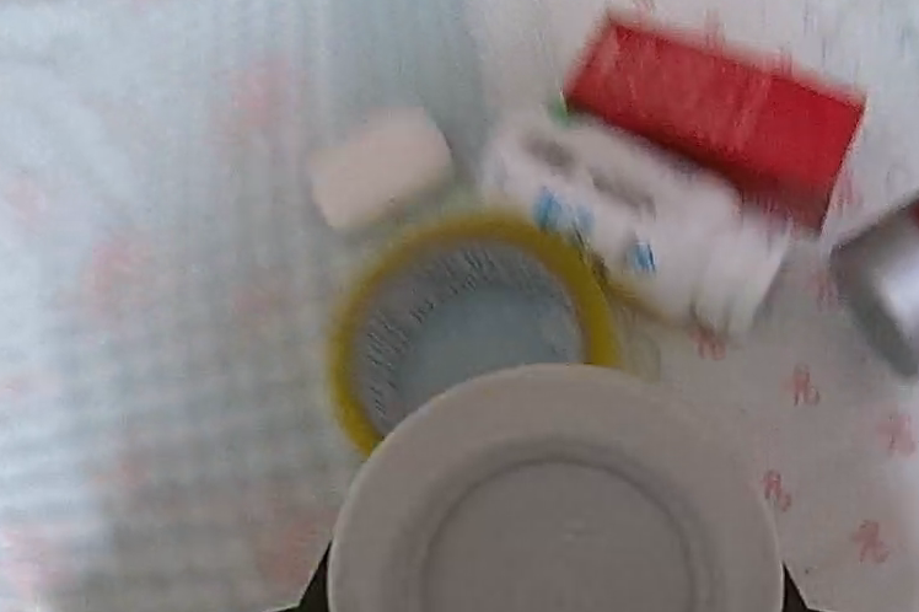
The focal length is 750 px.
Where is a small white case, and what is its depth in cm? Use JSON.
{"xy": [380, 164], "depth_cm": 30.6}
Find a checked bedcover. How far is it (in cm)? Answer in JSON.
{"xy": [177, 256], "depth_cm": 32.0}
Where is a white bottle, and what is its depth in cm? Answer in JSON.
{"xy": [644, 219], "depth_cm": 25.2}
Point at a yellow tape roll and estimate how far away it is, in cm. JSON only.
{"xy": [472, 317], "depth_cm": 28.6}
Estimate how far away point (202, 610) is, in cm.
27.5
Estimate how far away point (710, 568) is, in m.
0.09
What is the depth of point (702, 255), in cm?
25.0
